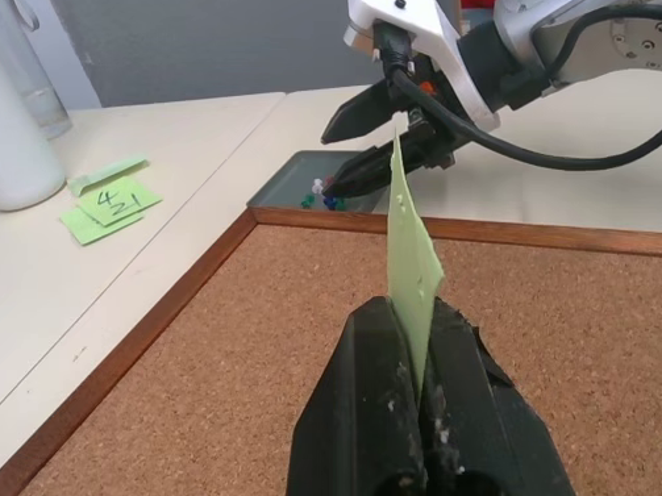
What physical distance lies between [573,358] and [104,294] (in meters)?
0.287

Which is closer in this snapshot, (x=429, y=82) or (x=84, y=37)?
(x=429, y=82)

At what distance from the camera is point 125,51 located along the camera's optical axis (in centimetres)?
86.3

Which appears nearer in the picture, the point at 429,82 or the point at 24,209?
the point at 429,82

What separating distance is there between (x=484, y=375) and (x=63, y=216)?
0.474 metres

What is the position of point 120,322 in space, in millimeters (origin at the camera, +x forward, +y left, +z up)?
(316, 127, -46)

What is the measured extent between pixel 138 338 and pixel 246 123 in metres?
0.345

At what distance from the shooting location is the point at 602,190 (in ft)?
1.027

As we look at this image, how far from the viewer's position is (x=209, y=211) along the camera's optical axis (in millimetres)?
416

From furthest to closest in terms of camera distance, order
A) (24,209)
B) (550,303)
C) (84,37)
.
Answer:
(84,37) > (24,209) > (550,303)

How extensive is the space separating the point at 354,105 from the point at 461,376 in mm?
291

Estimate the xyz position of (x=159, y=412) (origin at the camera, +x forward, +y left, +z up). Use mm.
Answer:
(232, 76, -74)

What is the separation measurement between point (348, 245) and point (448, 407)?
24.7cm

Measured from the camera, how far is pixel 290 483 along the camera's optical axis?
60 millimetres

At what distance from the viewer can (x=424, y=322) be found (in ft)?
0.239

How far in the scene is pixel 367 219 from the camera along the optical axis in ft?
1.056

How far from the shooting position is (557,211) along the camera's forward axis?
305 mm

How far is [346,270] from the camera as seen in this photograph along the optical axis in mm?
289

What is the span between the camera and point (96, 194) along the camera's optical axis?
1.603ft

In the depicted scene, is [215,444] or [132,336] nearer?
[215,444]

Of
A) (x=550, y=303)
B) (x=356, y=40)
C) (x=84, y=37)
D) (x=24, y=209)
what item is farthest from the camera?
(x=84, y=37)

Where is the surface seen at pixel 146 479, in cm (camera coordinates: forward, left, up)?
(20.4, 7.3, -9.2)

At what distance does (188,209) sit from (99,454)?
240mm
